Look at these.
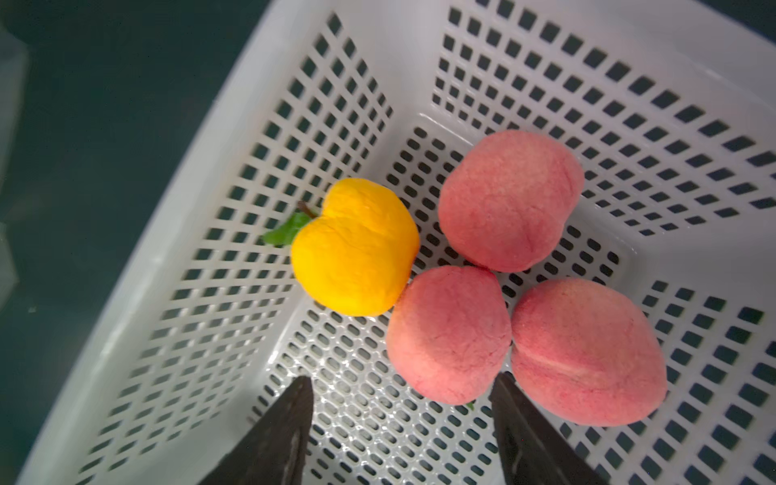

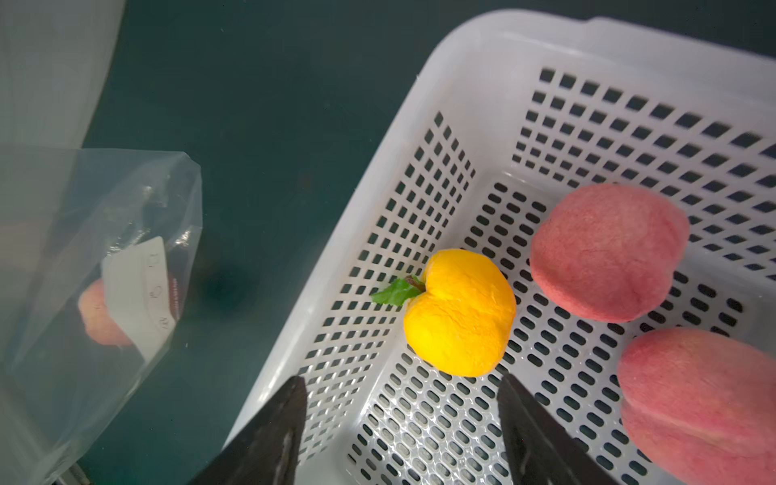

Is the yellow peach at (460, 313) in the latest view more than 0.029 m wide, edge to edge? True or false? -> true
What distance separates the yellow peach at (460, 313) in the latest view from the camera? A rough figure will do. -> 0.16 m.
